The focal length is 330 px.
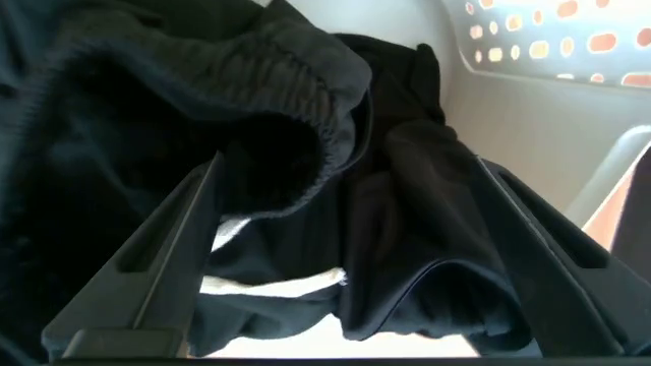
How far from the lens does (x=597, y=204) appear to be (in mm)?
267

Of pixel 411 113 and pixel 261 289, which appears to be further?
pixel 411 113

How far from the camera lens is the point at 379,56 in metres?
0.460

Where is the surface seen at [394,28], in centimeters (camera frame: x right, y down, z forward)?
(9.7, -21.7, 46.9)

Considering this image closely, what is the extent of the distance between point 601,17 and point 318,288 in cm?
33.0

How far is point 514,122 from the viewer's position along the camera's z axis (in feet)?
1.203

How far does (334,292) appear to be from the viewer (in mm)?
225

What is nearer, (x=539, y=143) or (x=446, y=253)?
(x=446, y=253)

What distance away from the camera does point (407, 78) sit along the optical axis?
0.453m

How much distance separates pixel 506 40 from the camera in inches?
15.23

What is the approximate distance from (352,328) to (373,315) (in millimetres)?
18

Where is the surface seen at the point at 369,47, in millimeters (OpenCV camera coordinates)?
(61, -186, 457)

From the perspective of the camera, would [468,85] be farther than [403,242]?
Yes

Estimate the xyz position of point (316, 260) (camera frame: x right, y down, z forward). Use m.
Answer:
(-0.006, 0.053, 0.226)

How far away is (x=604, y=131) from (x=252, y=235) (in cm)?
30.3

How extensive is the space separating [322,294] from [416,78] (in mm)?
335

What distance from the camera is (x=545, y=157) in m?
0.319

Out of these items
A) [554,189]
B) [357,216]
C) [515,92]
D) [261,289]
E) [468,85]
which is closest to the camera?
[261,289]

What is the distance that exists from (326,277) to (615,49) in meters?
0.310

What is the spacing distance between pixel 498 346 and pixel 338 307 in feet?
0.404

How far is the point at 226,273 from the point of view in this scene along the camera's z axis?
0.647 feet

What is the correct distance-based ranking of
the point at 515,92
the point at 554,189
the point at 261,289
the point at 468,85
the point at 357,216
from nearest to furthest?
the point at 261,289 → the point at 357,216 → the point at 554,189 → the point at 515,92 → the point at 468,85

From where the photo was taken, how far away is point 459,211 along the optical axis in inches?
9.50
